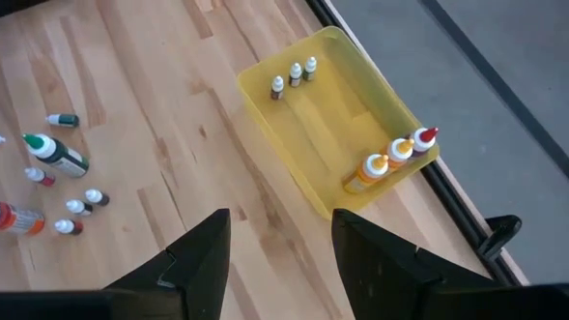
**Question:** Which way in the image should the white cap seen at 277,82 be dragged so it ends up nearer the green-labelled bottle seen at 45,146, left or right?
**Answer:** Left.

**Question:** Someone who gets it right says the green-labelled bottle seen at 45,146 is on which side of the gripper in the camera view, left or right?
**Answer:** Left.

**Question:** Suppose the image is mirrored top-to-bottom; is the white cap seen at 277,82 then positioned lower in it than the green-labelled bottle seen at 45,146?
**Answer:** Yes.

**Question:** Measuring distance in pixels from the image's bottom edge, which of the white cap seen at 277,82 or the green-labelled bottle seen at 45,146 is closer?
**Answer:** The green-labelled bottle.

